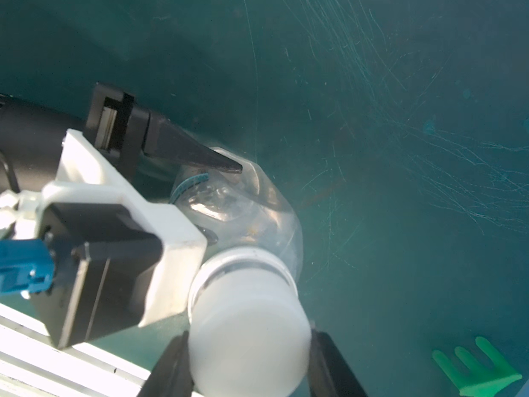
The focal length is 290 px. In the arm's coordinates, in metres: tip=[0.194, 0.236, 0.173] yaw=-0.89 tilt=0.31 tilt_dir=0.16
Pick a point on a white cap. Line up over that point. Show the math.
White cap: pixel (248, 341)
Spot straight below the gripper: (241, 353)
Error right in the image ≈ 0.001 m
Error up in the image ≈ 0.009 m
Image right, in the arm's axes = (cos(yaw), sin(yaw)) = (cos(-0.89), sin(-0.89)) = (0.629, -0.777)
Image up, in the arm's axes = (-sin(yaw), cos(yaw)) = (0.777, 0.629)
Move = error right * image right + error up * image up = 0.001 * (0.629, -0.777) + 0.009 * (0.777, 0.629) = (0.008, 0.005) m
Target = tip + move = (0.194, 0.236) + (0.008, 0.005) = (0.202, 0.241) m
Length of the move = sqrt(0.008^2 + 0.005^2) = 0.009 m
Lined up already (within 0.02 m)? 0.009 < 0.02, so yes
